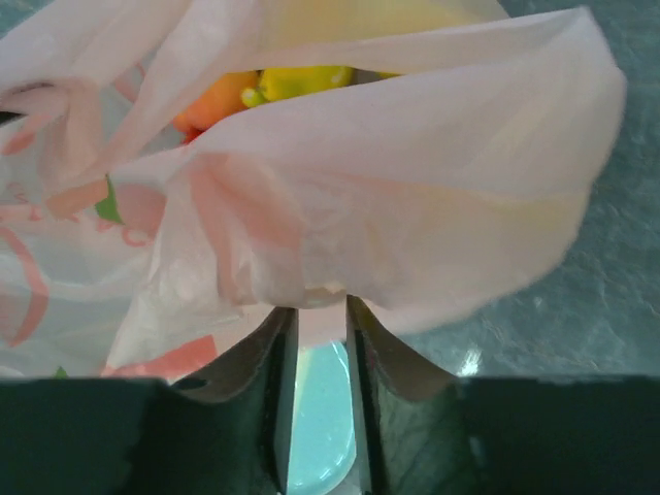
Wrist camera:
[request] Depth estimate for point <404, 392>, please. Tell me briefly.
[reply] It's about 6.5 cm away.
[request] Given point <345, 392> and point <642, 348>, return the one closer to the camera. Tell me briefly.
[reply] Point <642, 348> is closest.
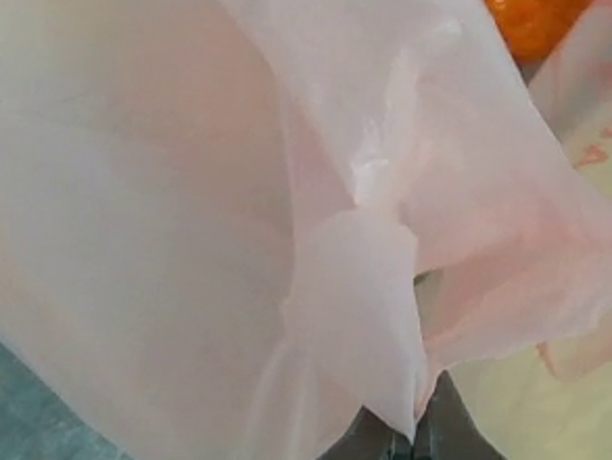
[request] Depth estimate for point <13, 450>, please. Tell me briefly.
[reply] It's about 34.5 cm away.
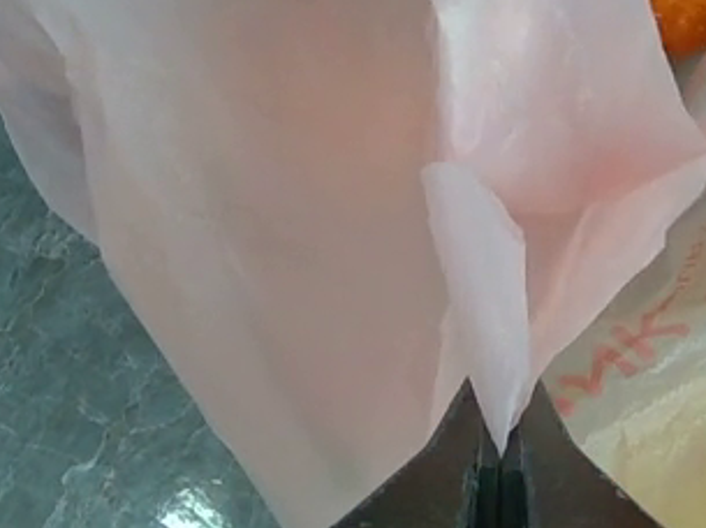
[request] Depth estimate for point <579, 15>, please. Tell me briefly.
[reply] It's about 13.9 cm away.
